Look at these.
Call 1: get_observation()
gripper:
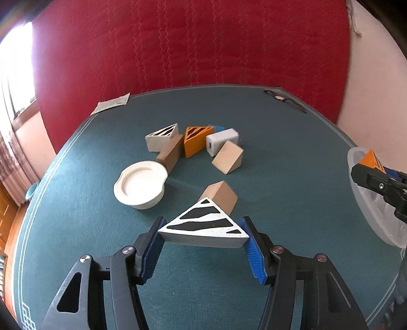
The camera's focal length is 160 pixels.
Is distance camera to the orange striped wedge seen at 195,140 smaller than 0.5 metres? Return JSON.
{"value": true}
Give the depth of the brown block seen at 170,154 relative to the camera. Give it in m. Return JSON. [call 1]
{"value_m": 0.199}
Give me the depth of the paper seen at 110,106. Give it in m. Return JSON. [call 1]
{"value_m": 0.427}
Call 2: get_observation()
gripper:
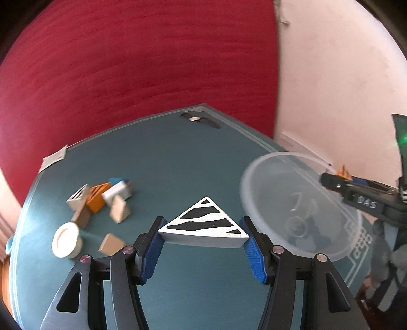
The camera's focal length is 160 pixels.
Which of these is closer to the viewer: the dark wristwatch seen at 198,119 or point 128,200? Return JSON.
{"value": "point 128,200"}
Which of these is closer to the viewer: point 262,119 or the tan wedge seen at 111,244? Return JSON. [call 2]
{"value": "tan wedge seen at 111,244"}
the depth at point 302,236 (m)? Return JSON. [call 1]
{"value_m": 0.138}
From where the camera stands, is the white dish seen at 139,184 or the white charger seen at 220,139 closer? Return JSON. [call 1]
{"value": "white dish"}
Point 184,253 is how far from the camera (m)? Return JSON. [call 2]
{"value_m": 0.187}
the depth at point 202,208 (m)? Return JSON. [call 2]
{"value_m": 0.106}
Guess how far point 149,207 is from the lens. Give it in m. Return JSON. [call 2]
{"value_m": 0.244}
